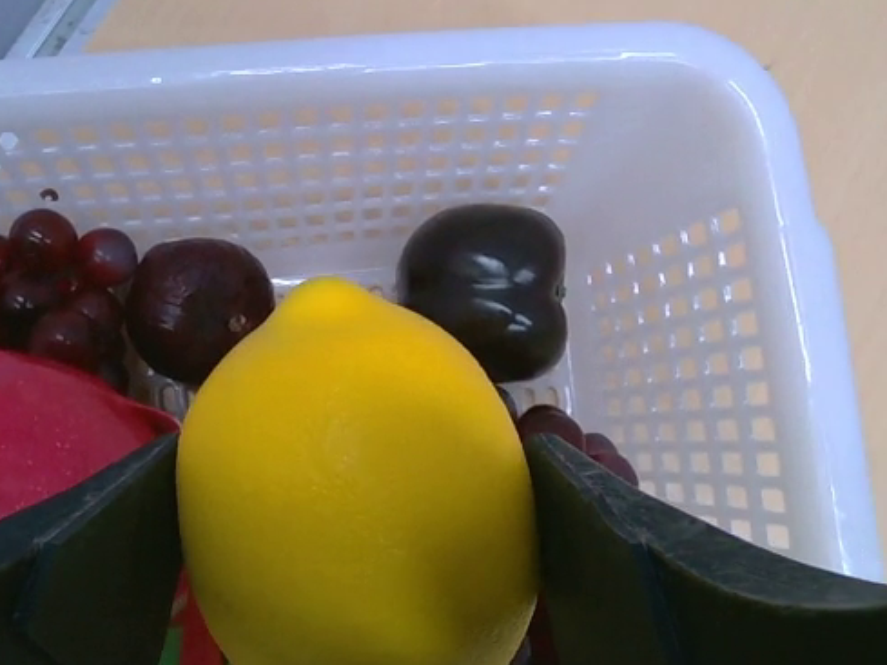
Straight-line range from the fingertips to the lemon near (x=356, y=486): 4.0cm.
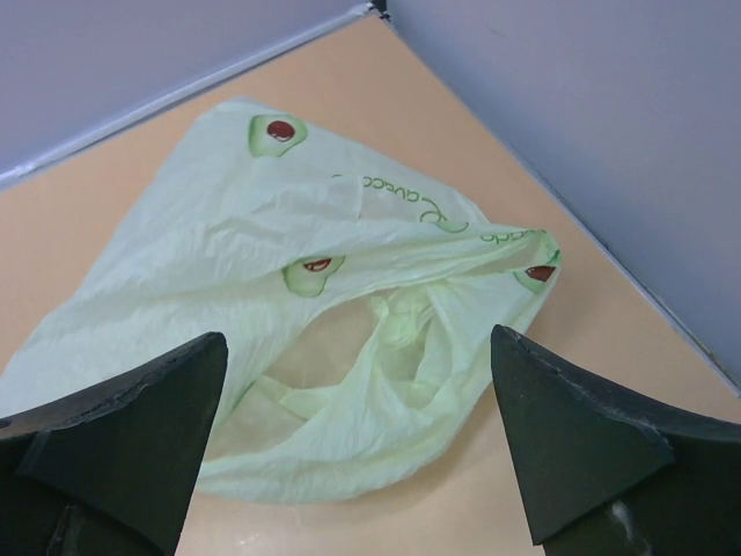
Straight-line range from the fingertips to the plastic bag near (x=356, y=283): 16.2cm.
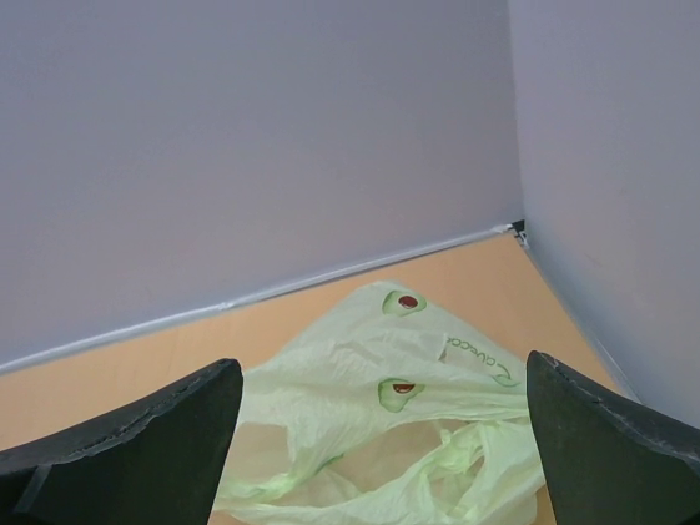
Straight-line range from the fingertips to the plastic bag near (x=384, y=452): 42.8cm.
